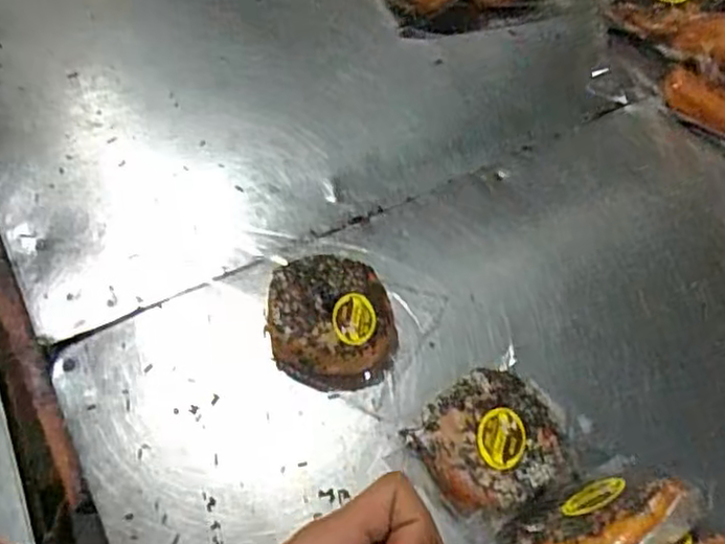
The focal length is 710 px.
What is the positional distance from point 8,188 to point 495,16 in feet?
1.682

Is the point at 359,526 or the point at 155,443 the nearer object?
the point at 359,526

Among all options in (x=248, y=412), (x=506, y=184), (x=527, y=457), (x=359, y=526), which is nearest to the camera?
(x=359, y=526)

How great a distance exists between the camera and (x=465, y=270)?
58.8 cm

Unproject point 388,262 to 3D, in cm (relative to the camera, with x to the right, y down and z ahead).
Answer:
(2.1, -0.8, 56.3)

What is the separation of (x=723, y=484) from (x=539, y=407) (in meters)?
0.220

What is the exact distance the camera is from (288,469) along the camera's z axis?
48.0cm

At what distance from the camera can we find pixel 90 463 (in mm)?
488

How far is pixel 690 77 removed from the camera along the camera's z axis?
26.70 inches

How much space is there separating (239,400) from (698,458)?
15.09 inches

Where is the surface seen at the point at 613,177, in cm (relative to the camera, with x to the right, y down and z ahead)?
(23.2, -8.7, 65.4)

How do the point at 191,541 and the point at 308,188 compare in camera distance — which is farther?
the point at 308,188

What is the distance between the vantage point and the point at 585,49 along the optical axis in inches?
28.86

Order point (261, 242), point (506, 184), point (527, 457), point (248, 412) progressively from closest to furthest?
point (527, 457), point (248, 412), point (261, 242), point (506, 184)

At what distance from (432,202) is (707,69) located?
0.969ft

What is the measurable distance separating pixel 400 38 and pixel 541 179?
0.214 metres

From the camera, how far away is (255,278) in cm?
56.4

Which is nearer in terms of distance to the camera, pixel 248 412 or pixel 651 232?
pixel 248 412

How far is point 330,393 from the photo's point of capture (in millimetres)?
512

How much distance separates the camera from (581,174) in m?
0.656

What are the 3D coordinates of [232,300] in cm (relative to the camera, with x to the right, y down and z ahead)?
(-10.2, 2.3, 55.5)

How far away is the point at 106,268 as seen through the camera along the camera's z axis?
570 millimetres

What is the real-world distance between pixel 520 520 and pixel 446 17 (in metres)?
0.514
